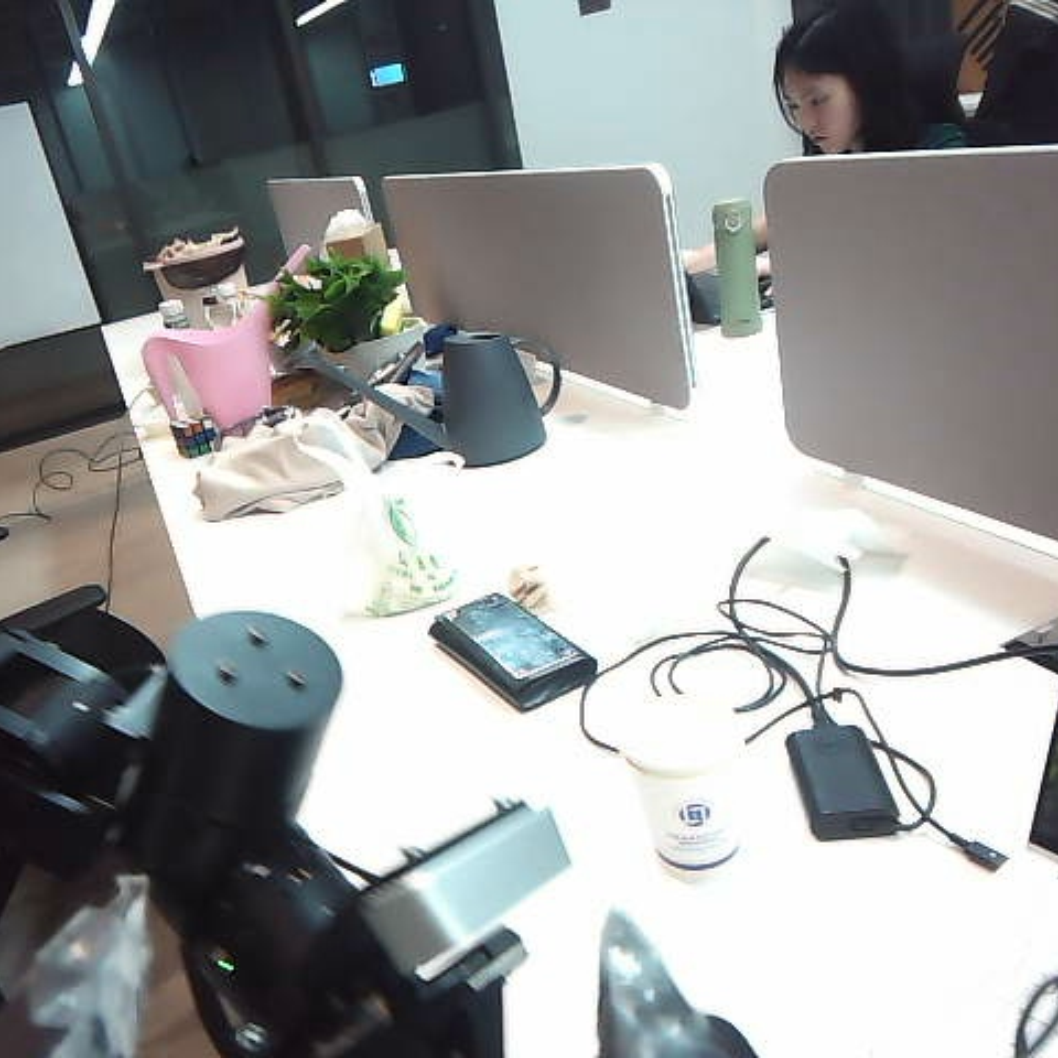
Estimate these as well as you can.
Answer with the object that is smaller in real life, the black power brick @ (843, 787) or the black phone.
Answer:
The black power brick.
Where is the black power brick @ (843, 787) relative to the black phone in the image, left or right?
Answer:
Right.
